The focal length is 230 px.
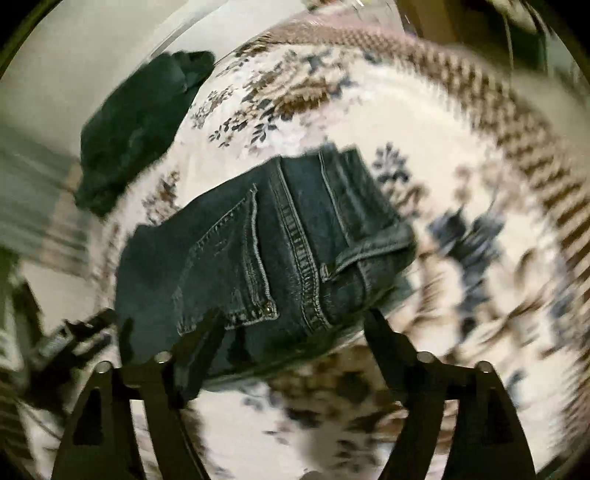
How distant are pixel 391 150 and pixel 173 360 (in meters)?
0.395

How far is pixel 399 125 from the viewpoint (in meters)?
0.333

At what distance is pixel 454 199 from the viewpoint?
0.267 meters

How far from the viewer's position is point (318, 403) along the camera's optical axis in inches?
11.81

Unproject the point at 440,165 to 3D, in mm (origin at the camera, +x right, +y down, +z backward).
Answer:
(235, -135, -286)

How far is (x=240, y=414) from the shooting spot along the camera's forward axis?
1.107ft

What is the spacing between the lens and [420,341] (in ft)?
0.809

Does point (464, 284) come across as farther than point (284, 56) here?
No

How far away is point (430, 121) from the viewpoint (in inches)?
12.08

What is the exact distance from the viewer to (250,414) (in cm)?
33.1

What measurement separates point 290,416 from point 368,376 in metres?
0.151

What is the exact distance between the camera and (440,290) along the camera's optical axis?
0.252 m

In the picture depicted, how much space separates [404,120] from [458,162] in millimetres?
129

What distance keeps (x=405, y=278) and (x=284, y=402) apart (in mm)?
278

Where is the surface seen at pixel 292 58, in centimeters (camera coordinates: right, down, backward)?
(-0.1, -65.8, -56.7)

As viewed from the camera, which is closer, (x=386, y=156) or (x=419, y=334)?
(x=419, y=334)

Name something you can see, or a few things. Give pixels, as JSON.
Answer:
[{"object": "jeans", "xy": [266, 251]}]
